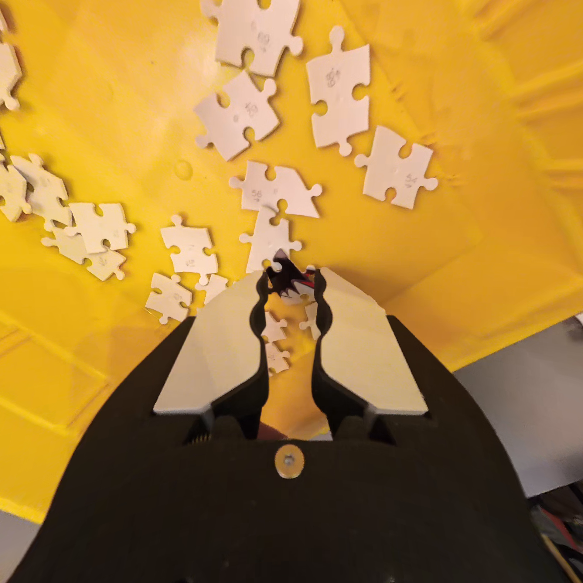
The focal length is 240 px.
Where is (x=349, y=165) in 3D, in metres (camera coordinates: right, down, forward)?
(0.028, -0.060, 0.117)

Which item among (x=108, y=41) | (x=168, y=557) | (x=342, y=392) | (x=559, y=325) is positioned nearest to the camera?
(x=168, y=557)

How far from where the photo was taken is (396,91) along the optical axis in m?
0.100

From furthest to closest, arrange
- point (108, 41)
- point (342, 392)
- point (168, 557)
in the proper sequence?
point (108, 41) → point (342, 392) → point (168, 557)

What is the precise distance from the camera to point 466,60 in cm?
6.7

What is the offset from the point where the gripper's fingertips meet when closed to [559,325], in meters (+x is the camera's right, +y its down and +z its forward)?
(0.165, 0.031, 0.008)

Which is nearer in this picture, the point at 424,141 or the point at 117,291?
the point at 424,141

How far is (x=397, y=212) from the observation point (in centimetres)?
12.5

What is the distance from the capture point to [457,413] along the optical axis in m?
0.061

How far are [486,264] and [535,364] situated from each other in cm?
10.8

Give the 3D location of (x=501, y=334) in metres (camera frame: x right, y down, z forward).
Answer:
(0.084, 0.017, 0.098)

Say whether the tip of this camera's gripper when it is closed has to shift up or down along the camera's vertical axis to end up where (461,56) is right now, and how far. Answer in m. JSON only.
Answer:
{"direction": "up", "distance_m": 0.054}

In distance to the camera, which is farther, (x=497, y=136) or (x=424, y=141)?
(x=424, y=141)

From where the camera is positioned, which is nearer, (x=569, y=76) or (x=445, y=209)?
(x=569, y=76)

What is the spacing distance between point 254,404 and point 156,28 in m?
0.148

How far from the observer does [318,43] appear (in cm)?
9.7

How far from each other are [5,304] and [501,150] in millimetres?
214

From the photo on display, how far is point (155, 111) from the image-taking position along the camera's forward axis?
0.367 feet

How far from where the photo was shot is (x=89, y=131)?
118 millimetres

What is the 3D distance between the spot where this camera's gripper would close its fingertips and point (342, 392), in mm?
87

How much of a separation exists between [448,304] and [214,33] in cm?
15.5

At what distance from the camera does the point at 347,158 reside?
11.5cm

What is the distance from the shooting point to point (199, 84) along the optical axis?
0.346 feet

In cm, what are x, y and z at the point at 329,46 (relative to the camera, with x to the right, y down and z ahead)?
(1.5, -9.7, 9.7)

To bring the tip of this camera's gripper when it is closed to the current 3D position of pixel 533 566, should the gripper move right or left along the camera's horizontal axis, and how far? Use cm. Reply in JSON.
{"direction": "right", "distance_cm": 3.9}

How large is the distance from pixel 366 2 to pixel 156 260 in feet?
0.482

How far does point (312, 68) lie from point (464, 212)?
95mm
